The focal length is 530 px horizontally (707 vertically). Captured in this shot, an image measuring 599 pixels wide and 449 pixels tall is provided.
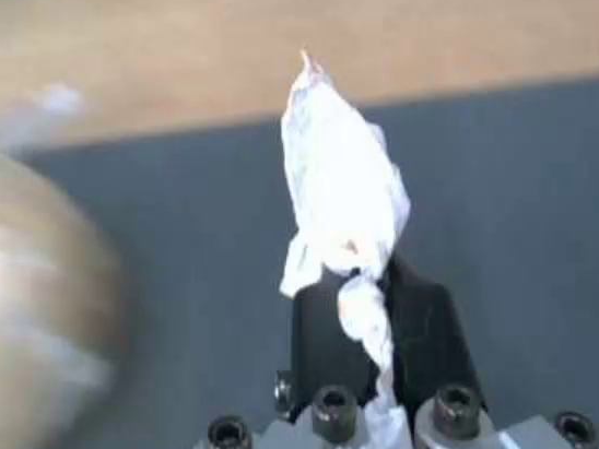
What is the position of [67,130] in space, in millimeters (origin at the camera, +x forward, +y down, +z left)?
(247, -32, 105)

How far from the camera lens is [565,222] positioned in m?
0.171

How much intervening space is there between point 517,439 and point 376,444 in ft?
0.078

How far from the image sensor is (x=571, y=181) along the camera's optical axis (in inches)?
7.09

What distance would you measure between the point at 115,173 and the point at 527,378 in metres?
0.165

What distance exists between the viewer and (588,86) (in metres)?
0.206

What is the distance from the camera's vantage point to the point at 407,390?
9.9cm

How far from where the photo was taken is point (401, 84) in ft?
0.747

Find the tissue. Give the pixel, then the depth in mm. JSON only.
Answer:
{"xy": [345, 177], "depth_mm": 126}

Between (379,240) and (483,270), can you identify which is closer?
(379,240)

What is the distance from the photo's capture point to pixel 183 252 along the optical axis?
0.190m

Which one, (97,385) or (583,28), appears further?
(583,28)

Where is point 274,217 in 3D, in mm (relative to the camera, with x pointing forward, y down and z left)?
(193, -2, 9)

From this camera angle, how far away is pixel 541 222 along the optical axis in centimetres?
17.2

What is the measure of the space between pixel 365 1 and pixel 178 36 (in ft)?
0.315

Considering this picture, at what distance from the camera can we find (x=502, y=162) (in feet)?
0.625

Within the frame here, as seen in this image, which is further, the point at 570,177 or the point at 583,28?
the point at 583,28

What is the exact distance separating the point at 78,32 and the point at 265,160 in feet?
0.491
